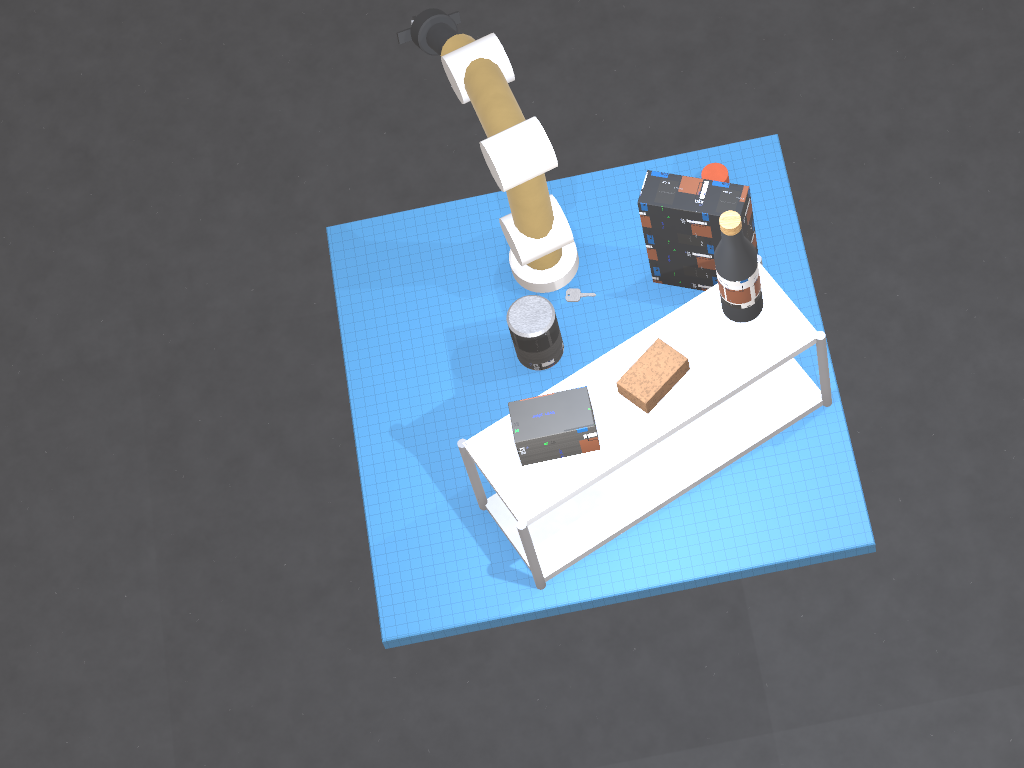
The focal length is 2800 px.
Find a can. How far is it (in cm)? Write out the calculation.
Pixel: (535, 332)
Edges: (512, 338), (558, 326)
Apparent span = √((558 − 512)² + (338 − 326)²) = 48 px
Physical span ≈ 7.2 cm
Depth = focal length × physical span ÷ apparent span = 2800 × 7.2 ÷ 48 = 420.0 cm
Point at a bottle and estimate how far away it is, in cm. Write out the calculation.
Pixel: (737, 271)
Edges: (716, 269), (757, 263)
Apparent span = √((757 − 716)² + (269 − 263)²) = 41 px
Physical span ≈ 5.7 cm
Depth = focal length × physical span ÷ apparent span = 2800 × 5.7 ÷ 41 = 389.3 cm
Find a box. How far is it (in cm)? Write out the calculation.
Pixel: (554, 426)
Edges: (513, 434), (593, 417)
Apparent span = √((593 − 513)² + (434 − 417)²) = 82 px
Physical span ≈ 11.5 cm
Depth = focal length × physical span ÷ apparent span = 2800 × 11.5 ÷ 82 = 392.7 cm
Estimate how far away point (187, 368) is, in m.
5.166
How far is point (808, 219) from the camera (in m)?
5.125
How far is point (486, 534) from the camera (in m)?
4.154
